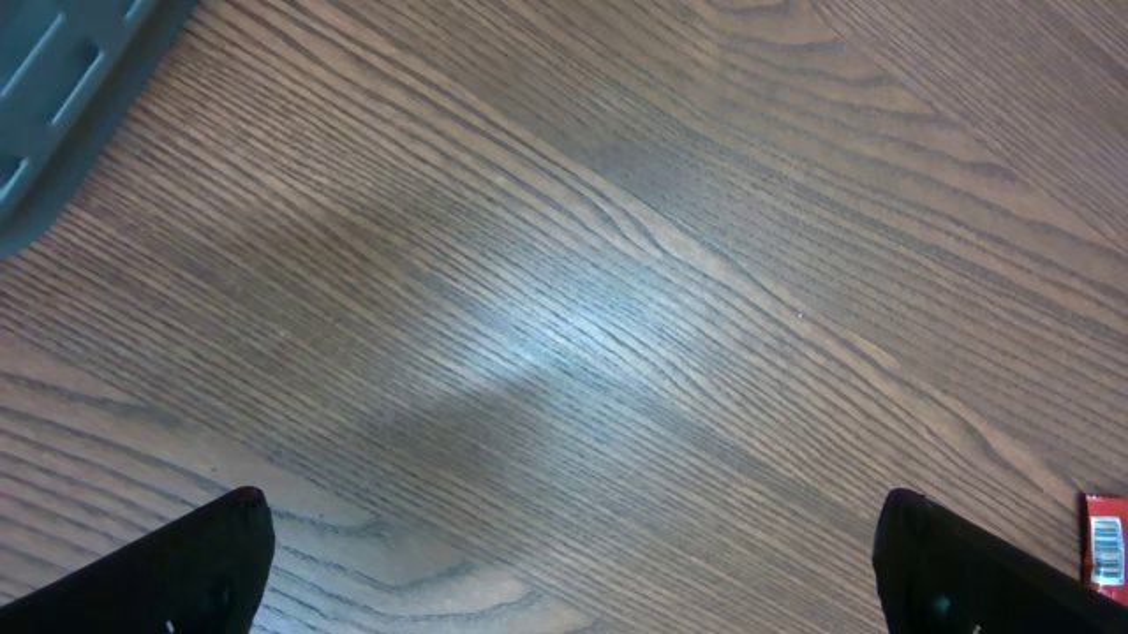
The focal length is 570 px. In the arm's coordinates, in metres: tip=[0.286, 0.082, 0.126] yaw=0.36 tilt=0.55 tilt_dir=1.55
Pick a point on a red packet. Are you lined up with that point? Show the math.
Red packet: pixel (1098, 566)
Where the gripper would land: (486, 419)
Offset right in the image ≈ 0.315 m
Offset up in the image ≈ -0.080 m
Image right, in the arm's axes = (cos(yaw), sin(yaw)) = (cos(0.36), sin(0.36)) = (0.936, 0.352)
Image up, in the arm's axes = (-sin(yaw), cos(yaw)) = (-0.352, 0.936)
Move = offset right × image right + offset up × image up = 0.315 × (0.936, 0.352) + (-0.080) × (-0.352, 0.936) = (0.323, 0.036) m
Goal = tip + move = (0.286, 0.082) + (0.323, 0.036) = (0.609, 0.118) m
Length of the move = √(0.323² + 0.036²) = 0.325 m
Lined up (within 0.02 m)? 0.325 ≥ 0.02, so no
